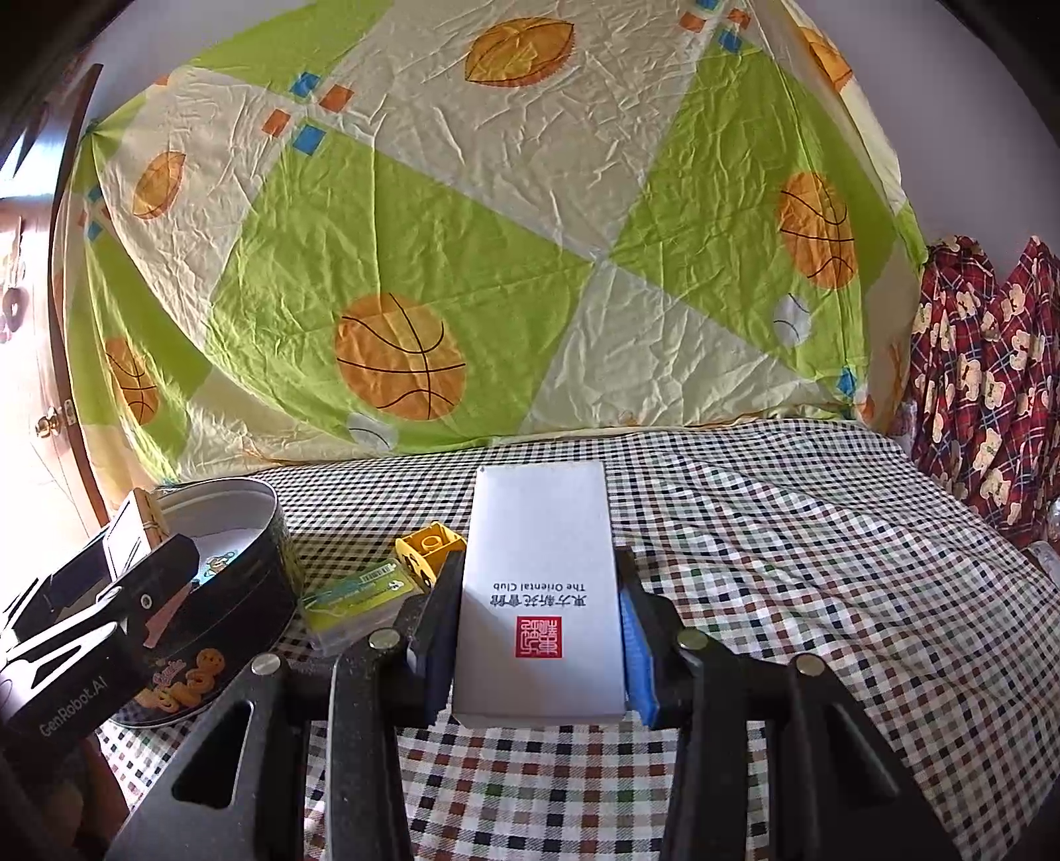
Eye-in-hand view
Operator: Give the 3D distance separating the green label at (354, 607) and the yellow toy block at (426, 554).
Robot: 6 cm
Operator: To pick up the white box, how wide is it across?
Robot: 4 cm
Operator: Which is the closer of the two, the white box or the green label?
Robot: The white box
Operator: Which of these two is further from the camera: the tin, the yellow toy block?
Robot: The yellow toy block
Operator: How far back from the lens is the checked tablecloth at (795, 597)?
Robot: 21 cm
